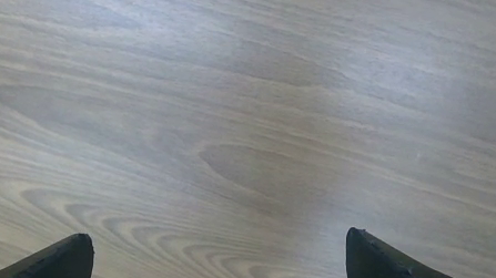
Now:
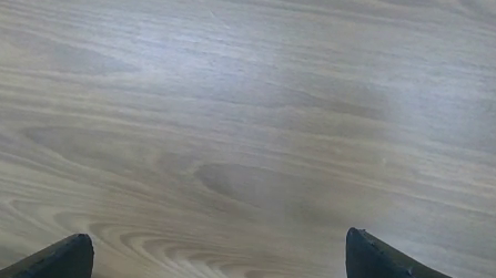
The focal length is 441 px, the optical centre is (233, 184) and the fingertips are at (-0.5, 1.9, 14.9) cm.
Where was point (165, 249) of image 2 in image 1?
[158, 238]
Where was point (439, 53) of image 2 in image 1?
[494, 42]
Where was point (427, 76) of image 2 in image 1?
[478, 67]
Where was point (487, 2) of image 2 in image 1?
out of view
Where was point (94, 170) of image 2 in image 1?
[76, 142]
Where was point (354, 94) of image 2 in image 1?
[393, 79]
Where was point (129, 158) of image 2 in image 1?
[120, 131]
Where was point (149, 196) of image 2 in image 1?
[142, 177]
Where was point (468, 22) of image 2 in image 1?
out of view
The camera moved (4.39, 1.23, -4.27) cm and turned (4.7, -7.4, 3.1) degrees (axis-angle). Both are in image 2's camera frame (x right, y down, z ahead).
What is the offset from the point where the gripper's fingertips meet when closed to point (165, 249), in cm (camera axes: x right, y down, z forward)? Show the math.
In image 1: (158, 238)
Lens distortion: small
With the camera's turn undone = (158, 238) rotated by (-4.7, 7.4, -3.1) degrees = (219, 277)
Disparity in x = 219 - 165 = 54 px
Pixels from centre = 219 - 233 = -14 px
Depth = (focal length · move right - pixels from centre · move ahead) / disparity = (441 · 4.39 - (-14) · (-4.27)) / 54 = (1935.99 - 59.78) / 54 = 1876.21 / 54 = 34.7 cm
Right of the camera = (x - centre x) · depth / focal length = (165 - 233) · 34.7 / 441 = -5.4 cm
Down from the camera = (y - centre y) · depth / focal length = (249 - 184) · 34.7 / 441 = 5.1 cm
Offset = (right, down, depth) - fingertips = (-5.4, 5.1, 34.7) - (-0.5, 1.9, 14.9) = (-4.9, 3.2, 19.8) cm
Would closing now pinch that exact spot? no
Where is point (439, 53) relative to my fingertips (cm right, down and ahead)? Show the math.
In image 1: (494, 42)
Lens distortion: small
With the camera's turn undone = (494, 42) rotated by (-4.7, 7.4, -3.1) degrees = (562, 54)
Disparity in x = 562 - 439 = 123 px
Pixels from centre = 562 - 233 = 329 px
Depth = (focal length · move right - pixels from centre · move ahead) / disparity = (441 · 4.39 - 329 · (-4.27)) / 123 = (1935.99 - (-1404.83)) / 123 = 3340.82 / 123 = 27.2 cm
Right of the camera ≈ 12.9 cm
Down from the camera ≈ -8.2 cm
Offset = (right, down, depth) - fingertips = (12.9, -8.2, 27.2) - (-0.5, 1.9, 14.9) = (13.4, -10.1, 12.3) cm
Would closing now pinch that exact spot? no
